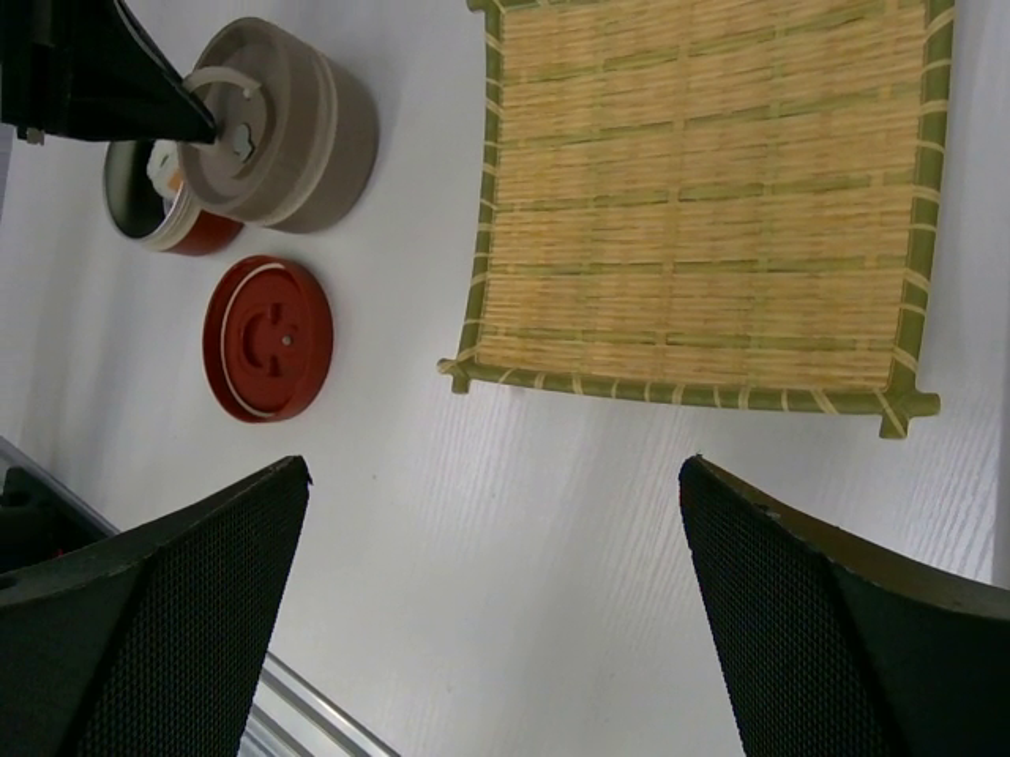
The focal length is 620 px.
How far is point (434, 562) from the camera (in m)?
0.36
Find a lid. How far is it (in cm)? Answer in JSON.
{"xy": [269, 327], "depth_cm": 43.7}
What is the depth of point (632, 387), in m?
0.30
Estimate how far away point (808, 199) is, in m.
0.26
